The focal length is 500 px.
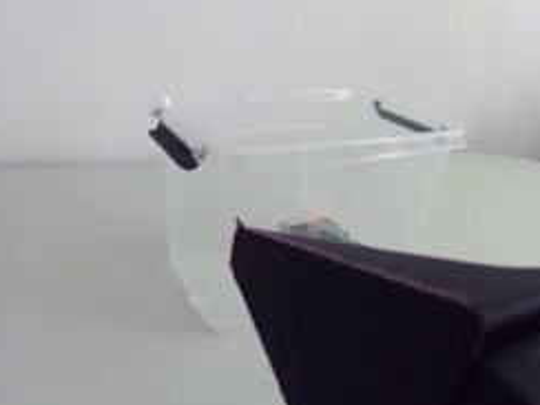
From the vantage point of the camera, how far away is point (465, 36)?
39.16 inches

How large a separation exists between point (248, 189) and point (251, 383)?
156mm

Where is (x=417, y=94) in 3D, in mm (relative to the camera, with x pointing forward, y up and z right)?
(988, 200, 312)

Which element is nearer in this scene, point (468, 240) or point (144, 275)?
point (144, 275)

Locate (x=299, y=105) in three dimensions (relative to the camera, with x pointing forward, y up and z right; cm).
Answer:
(57.4, 10.9, 3.6)

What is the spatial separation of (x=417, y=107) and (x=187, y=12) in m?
0.523

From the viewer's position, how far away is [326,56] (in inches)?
34.10

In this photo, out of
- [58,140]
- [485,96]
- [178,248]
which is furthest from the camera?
[485,96]

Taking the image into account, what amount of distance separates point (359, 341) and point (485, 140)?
46.64 inches

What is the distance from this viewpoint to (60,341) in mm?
390

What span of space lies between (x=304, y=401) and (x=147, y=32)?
0.717m

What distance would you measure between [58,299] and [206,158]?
0.208 metres

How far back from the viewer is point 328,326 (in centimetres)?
8.8

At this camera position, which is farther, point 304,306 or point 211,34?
point 211,34

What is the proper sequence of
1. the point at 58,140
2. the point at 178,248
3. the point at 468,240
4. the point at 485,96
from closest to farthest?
the point at 178,248 < the point at 468,240 < the point at 58,140 < the point at 485,96

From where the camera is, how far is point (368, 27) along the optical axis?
2.889ft

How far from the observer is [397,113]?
57.1 centimetres

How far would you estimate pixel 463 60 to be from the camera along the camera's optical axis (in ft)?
3.330

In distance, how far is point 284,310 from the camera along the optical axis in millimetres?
103

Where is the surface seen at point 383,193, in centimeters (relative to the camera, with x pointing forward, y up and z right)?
(46.2, 0.5, 10.7)

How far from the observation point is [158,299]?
47.3 cm

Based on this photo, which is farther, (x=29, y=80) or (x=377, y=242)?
(x=29, y=80)

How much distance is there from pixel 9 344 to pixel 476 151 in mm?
1069
